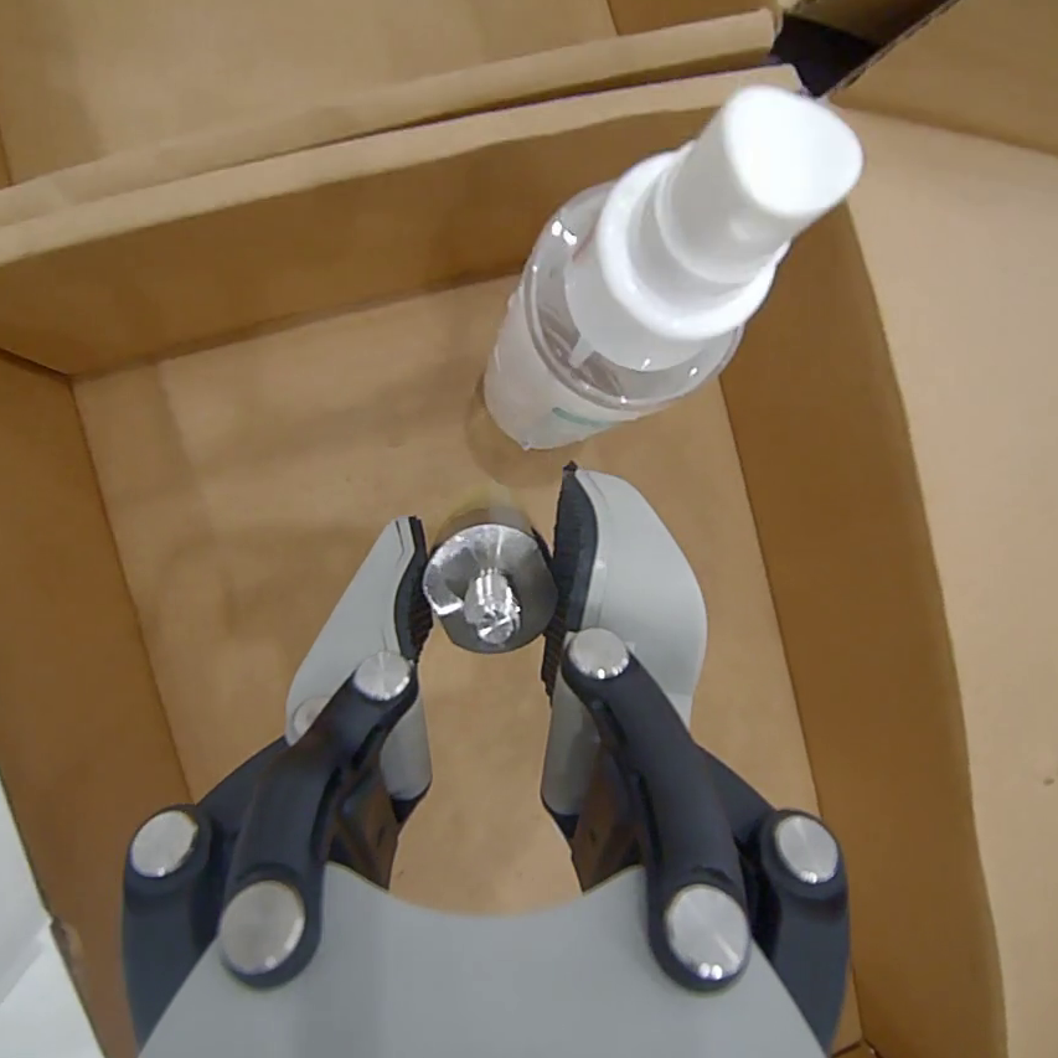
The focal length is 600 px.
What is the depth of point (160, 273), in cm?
13.8
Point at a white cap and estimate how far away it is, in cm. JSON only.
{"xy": [695, 232], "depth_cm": 6.7}
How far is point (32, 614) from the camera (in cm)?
13.6
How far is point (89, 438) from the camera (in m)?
0.178
